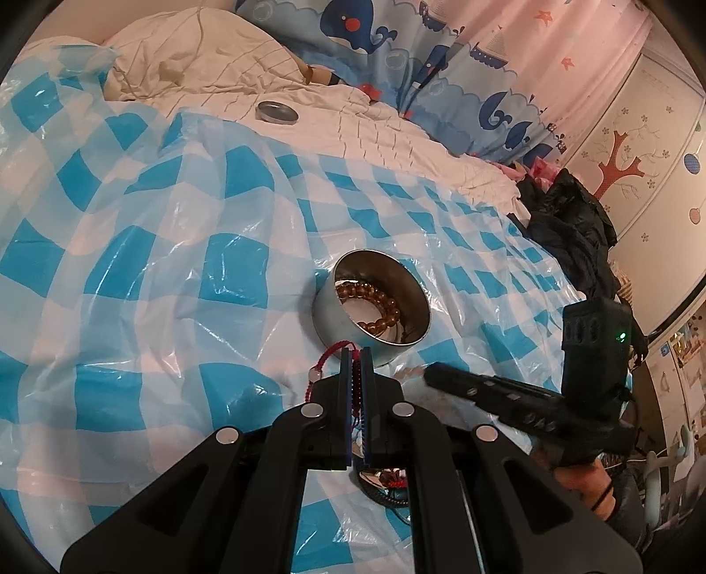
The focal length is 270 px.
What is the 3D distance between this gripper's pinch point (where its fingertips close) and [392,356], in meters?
0.10

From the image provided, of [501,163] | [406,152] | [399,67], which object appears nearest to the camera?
[406,152]

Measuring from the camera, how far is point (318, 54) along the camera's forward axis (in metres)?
0.69

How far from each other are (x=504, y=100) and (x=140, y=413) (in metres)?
1.32

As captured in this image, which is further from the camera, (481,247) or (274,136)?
(481,247)

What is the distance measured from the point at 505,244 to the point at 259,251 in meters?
0.51

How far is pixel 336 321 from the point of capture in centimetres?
20.8

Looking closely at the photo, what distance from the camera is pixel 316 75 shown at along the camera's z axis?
0.70 m

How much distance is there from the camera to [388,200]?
1.437 ft

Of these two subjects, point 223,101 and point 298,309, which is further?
point 223,101

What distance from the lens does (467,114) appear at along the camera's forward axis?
81.2cm

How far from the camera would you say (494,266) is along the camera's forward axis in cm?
45.4

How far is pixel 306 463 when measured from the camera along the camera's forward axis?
0.06m

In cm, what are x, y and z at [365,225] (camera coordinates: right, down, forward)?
(1.9, -8.1, 35.2)

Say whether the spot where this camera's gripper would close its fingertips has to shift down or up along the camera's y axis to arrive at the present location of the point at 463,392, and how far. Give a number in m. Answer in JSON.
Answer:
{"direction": "down", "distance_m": 0.038}

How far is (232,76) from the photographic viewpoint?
1.618ft

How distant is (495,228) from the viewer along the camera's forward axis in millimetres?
554

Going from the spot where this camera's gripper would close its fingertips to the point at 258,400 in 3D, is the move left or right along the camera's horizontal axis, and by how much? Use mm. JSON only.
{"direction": "left", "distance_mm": 62}

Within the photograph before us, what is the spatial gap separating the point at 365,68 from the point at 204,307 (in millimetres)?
995

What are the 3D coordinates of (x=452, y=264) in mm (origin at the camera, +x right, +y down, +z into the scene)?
(150, -34, 380)

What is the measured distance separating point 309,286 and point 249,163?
13.6 centimetres

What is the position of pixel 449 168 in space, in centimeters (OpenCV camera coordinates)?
(31.2, -37.5, 76.4)

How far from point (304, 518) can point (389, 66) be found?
44.34 inches

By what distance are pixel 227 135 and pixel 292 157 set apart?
0.497 feet

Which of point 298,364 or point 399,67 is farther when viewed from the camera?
point 399,67

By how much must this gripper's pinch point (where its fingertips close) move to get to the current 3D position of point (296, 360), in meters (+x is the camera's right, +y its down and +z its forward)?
(-0.042, 0.022, 0.074)

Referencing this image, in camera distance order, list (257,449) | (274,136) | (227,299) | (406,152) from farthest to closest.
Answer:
1. (406,152)
2. (274,136)
3. (227,299)
4. (257,449)
